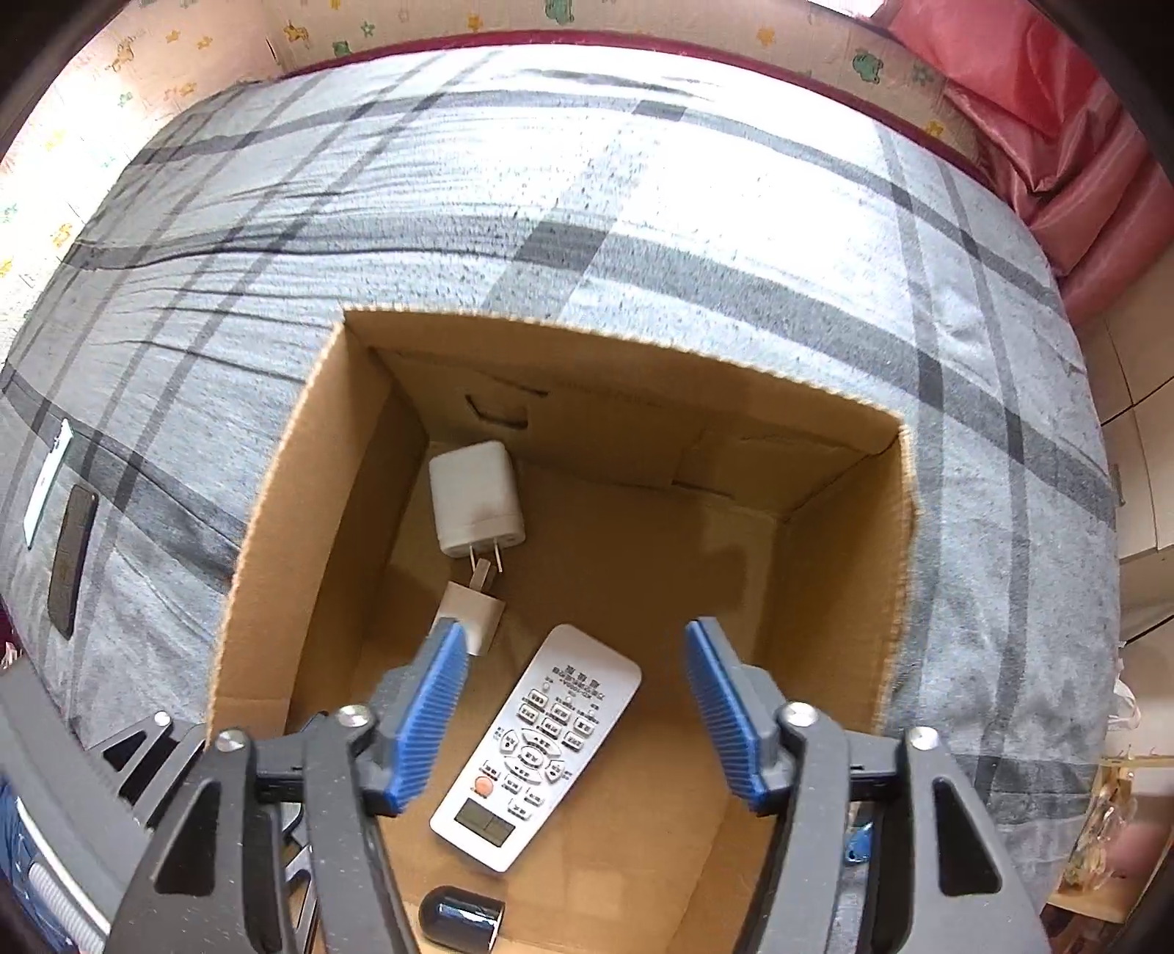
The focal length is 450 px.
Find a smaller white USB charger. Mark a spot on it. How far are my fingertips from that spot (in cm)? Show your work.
Where the fingertips would meet: at (582, 634), depth ≈ 12.9 cm
Smaller white USB charger: at (478, 613), depth ≈ 20.2 cm
Forward = object depth − fingertip depth = 20.2 − 12.9 = 7.3 cm
Right of the fingertips ≈ -4.8 cm
Down from the fingertips ≈ 1.2 cm
Distance = √(forward² + right² + down²) = √(7.3² + (-4.8)² + 1.2²) = 8.8 cm
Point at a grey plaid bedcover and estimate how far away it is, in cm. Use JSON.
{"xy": [661, 184], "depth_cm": 32.7}
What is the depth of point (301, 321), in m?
0.29
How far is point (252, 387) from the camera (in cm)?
27.9
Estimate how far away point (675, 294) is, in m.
0.29
